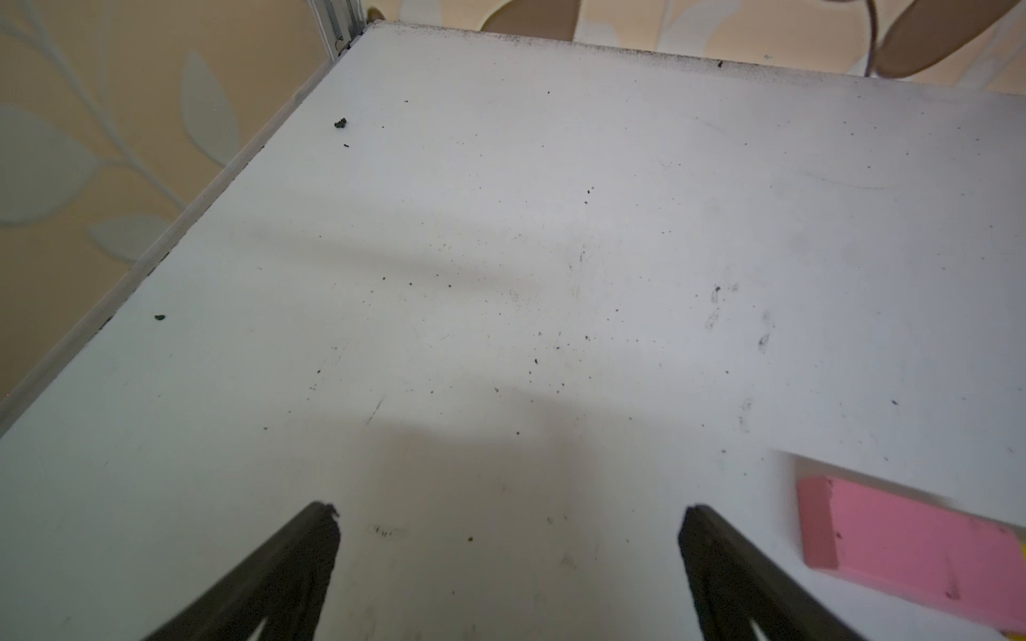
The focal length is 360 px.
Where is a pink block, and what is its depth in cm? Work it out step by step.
Pixel: (910, 549)
Edges: (898, 597), (928, 504)
Size in the image = sqrt((928 - 898)**2 + (597 - 504)**2) = 98 px
Physical size ~ 3.2 cm
Depth = focal length * physical size / size in the image = 360 * 3.2 / 98 = 11.8 cm
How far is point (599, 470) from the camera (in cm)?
14.2
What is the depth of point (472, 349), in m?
0.169
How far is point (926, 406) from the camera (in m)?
0.156
